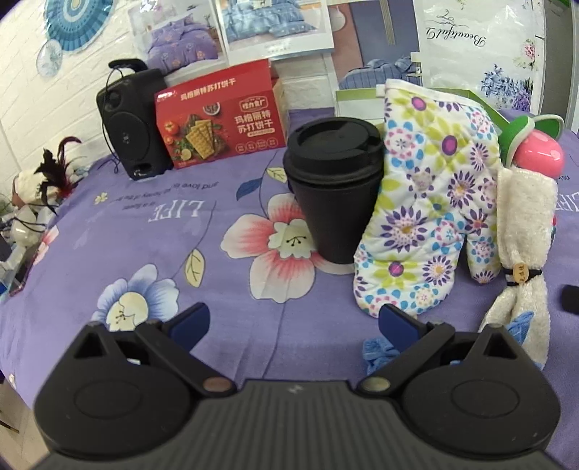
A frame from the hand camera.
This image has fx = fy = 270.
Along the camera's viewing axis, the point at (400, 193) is 18 centimetres out.
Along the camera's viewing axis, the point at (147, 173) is 50 centimetres out.
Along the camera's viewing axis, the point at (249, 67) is 38 centimetres out.
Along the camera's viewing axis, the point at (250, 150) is 47 centimetres out.
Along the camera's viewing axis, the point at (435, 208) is 19 centimetres out.
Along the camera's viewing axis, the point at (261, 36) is 40 centimetres out.
